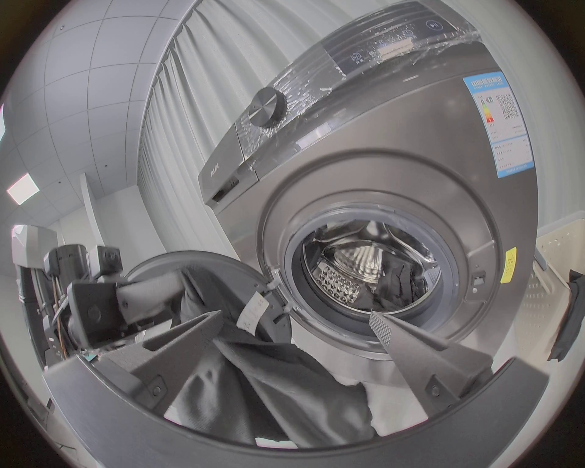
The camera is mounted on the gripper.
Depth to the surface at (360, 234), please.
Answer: about 0.510 m
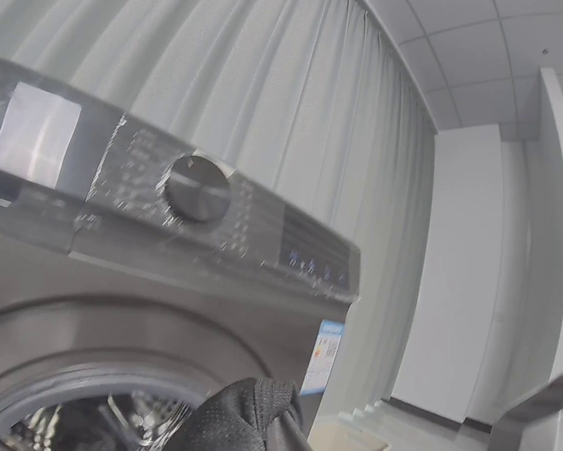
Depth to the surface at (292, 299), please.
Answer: about 0.299 m
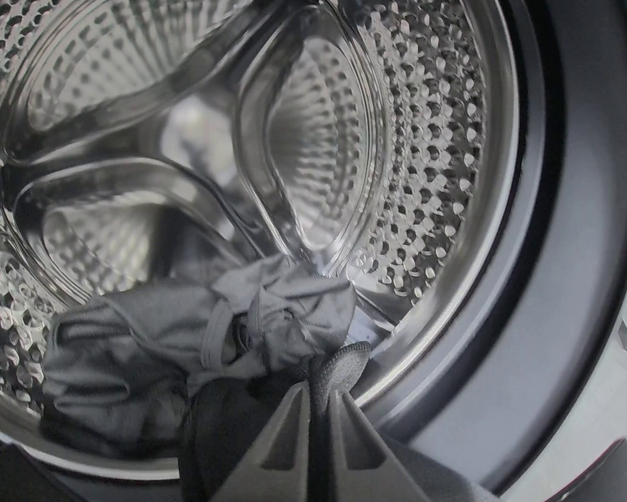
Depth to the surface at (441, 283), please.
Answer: about 0.133 m
